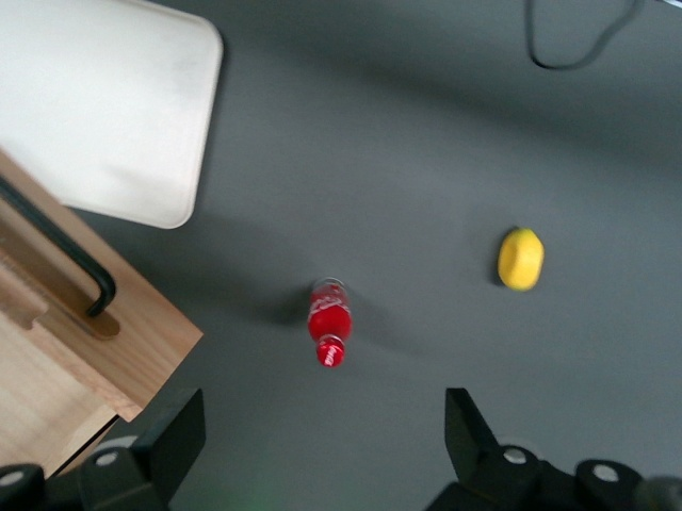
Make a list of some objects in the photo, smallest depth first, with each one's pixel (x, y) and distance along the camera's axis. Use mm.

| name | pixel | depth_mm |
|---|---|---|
| red soda bottle | [329, 317] | 467 |
| white tray | [108, 103] | 522 |
| yellow lemon | [521, 253] | 549 |

